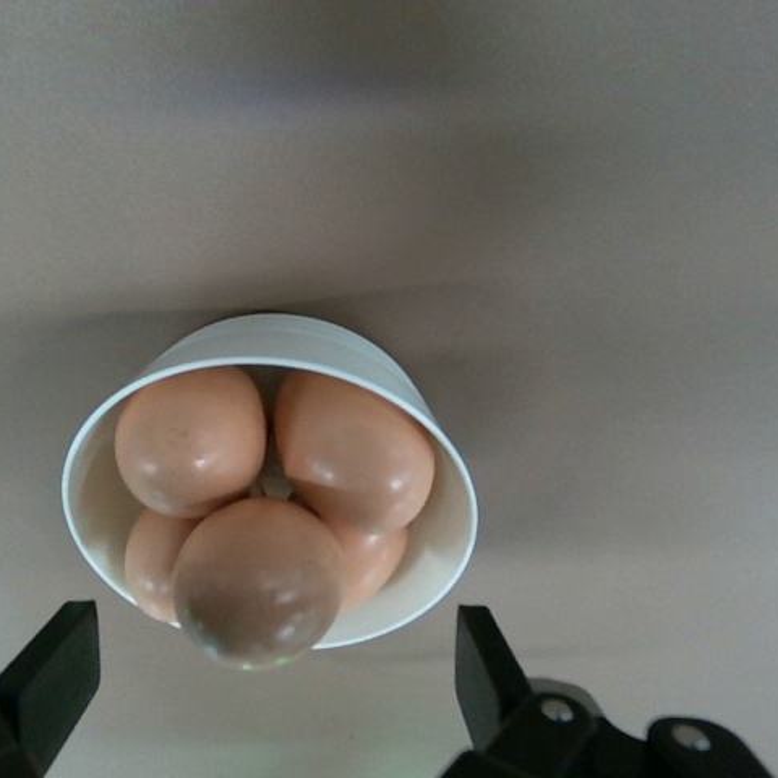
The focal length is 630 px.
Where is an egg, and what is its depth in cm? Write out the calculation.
Location: (193, 428)
Endpoints: (116, 460), (265, 430)
Size in the image = sqrt((265 - 116)^2 + (460 - 430)^2) = 152 px
Actual size ≈ 4.0 cm
Depth = focal length * actual size / size in the image = 630 * 4.0 / 152 = 16.6 cm
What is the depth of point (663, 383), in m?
0.204
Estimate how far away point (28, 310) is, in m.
0.195
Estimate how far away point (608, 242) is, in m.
0.177
